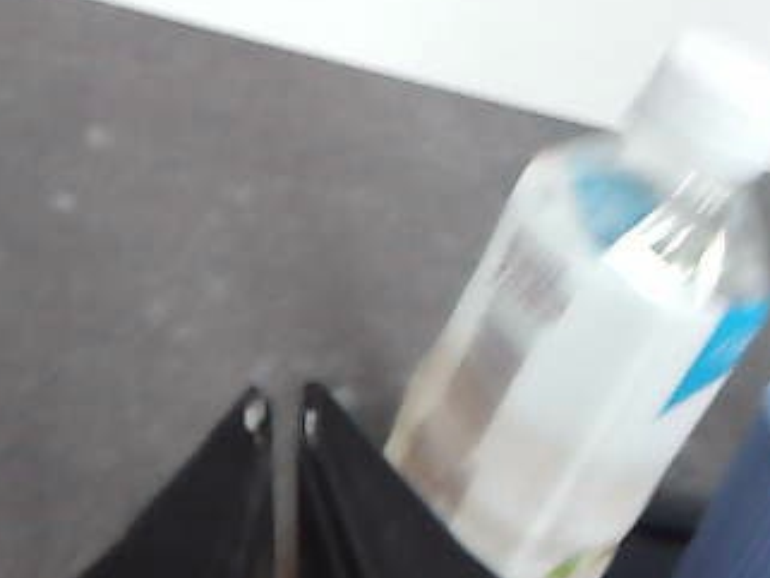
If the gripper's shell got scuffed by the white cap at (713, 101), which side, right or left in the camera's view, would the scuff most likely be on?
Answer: right
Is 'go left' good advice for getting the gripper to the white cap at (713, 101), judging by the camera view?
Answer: no
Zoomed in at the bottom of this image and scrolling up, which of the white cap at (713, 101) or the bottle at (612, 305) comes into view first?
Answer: the bottle
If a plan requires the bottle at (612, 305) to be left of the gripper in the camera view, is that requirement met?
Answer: no
